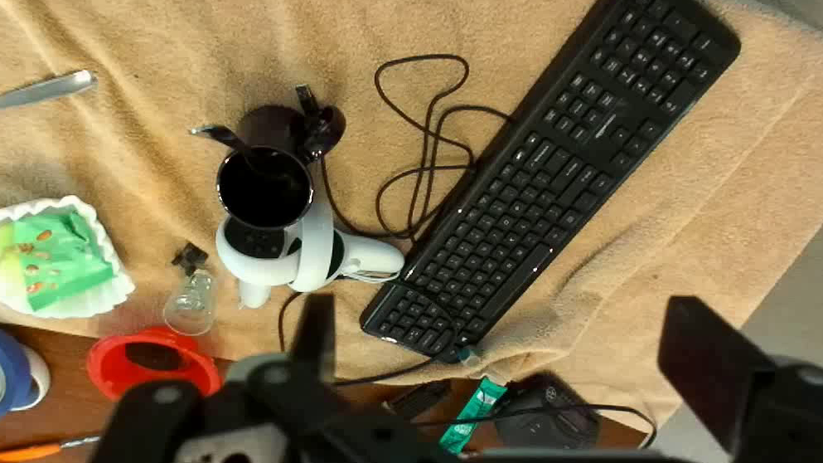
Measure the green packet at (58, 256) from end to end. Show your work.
True size ~ 8.6 cm
Opposite edges: (41, 214), (74, 294)
Size in pixels = sqrt((74 - 41)**2 + (294 - 214)**2) = 87 px
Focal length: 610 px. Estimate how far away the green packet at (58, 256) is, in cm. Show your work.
Distance from the camera = focal length * true size / size in pixels = 610 * 8.6 / 87 = 60.3 cm
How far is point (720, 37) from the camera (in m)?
0.532
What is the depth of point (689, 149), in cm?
60.5
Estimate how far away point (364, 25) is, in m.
0.533
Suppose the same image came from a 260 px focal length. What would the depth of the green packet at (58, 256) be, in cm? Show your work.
Distance from the camera = focal length * true size / size in pixels = 260 * 8.6 / 87 = 25.7 cm
